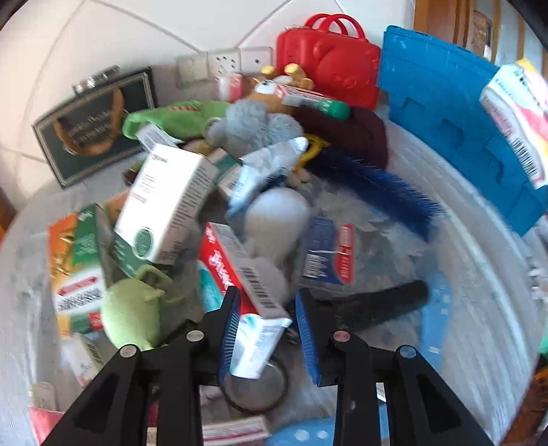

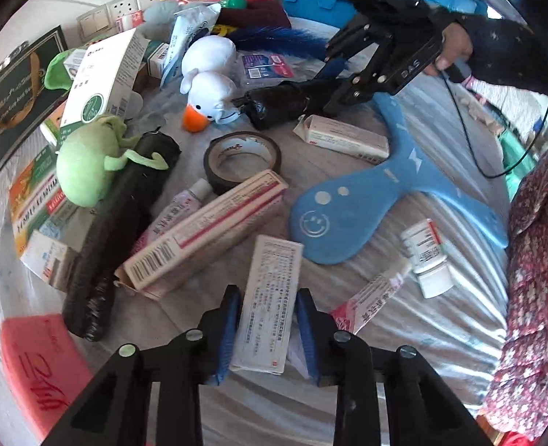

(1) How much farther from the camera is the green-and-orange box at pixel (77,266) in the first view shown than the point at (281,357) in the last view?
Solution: 8 centimetres
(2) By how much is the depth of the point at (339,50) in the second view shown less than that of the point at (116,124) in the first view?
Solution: 14 centimetres
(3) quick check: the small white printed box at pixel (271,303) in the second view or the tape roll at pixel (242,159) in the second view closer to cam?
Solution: The small white printed box
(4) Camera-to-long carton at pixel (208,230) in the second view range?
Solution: Roughly 11 centimetres
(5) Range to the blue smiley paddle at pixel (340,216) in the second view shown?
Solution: Roughly 14 centimetres
